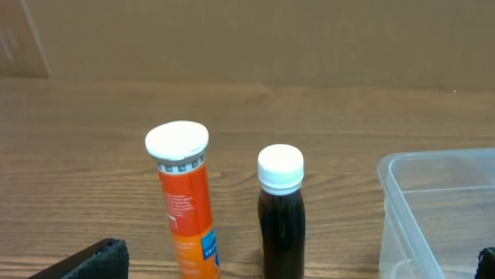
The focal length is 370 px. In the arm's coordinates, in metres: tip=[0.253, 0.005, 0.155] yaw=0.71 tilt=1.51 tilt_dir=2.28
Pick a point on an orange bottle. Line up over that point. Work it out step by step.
Orange bottle: at (176, 142)
Spot straight below the gripper: below the picture
Offset right in the picture ≈ -0.067 m
Offset up in the picture ≈ 0.103 m
Picture right, in the arm's axes = (cos(yaw), sin(yaw)) = (cos(0.71), sin(0.71)) = (0.758, 0.652)
Picture up, in the arm's axes = (-sin(yaw), cos(yaw)) = (-0.652, 0.758)
Move = offset right × picture right + offset up × picture up = -0.067 × (0.758, 0.652) + 0.103 × (-0.652, 0.758) = (-0.118, 0.034) m
New position = tip + move = (0.253, 0.005) + (-0.118, 0.034) = (0.135, 0.039) m
Distance to move = √((-0.118)² + 0.034²) = 0.123 m
Lined up to begin with (within 0.02 m)? 0.123 ≥ 0.02, so no
